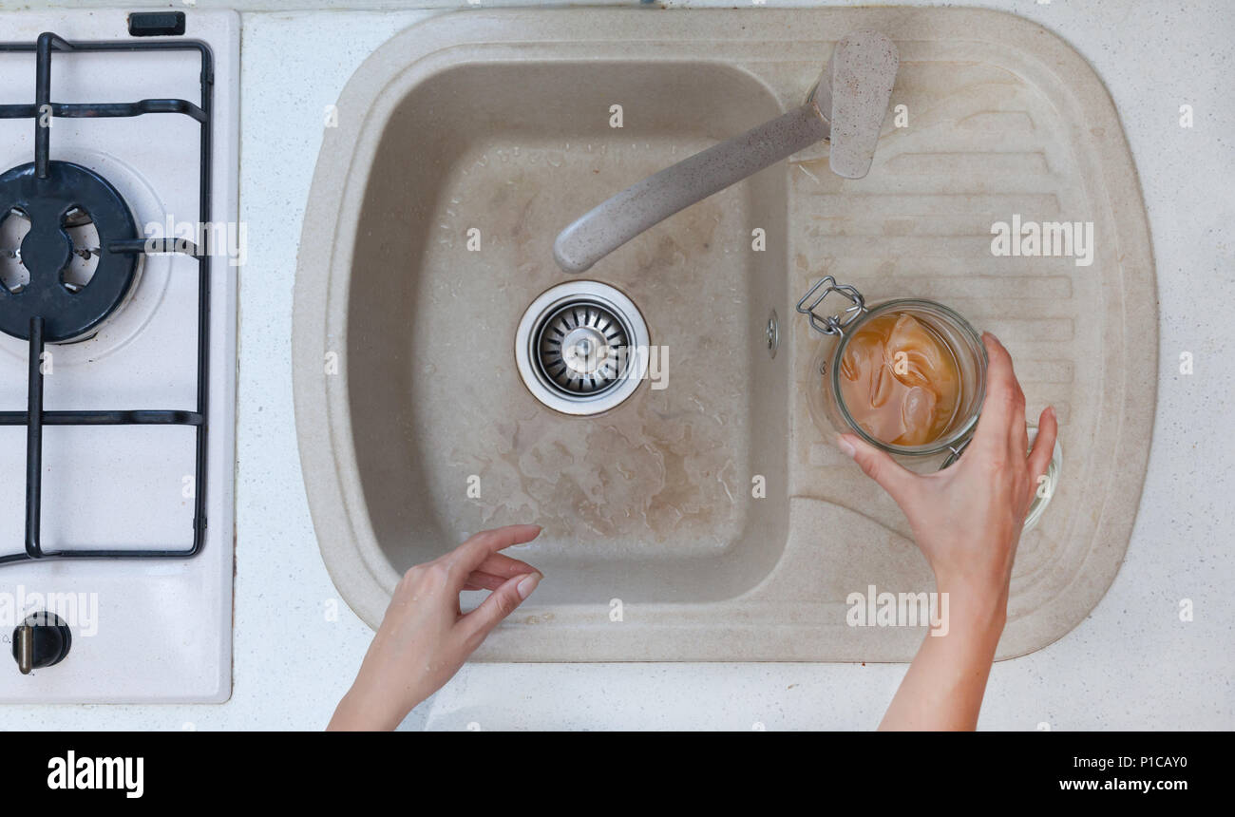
For a two-finger grasp, how wide is the jar metal clasp located at (831, 320)?
1) 18cm 2) 4cm 3) 7cm 4) 11cm
-> 2
How wide is the glass jar, for grasping purposes?
1) 10cm 2) 22cm 3) 5cm
-> 1
Can you estimate how wide the drain strainer actually is?
1) 11cm 2) 38cm 3) 17cm 4) 25cm
-> 1
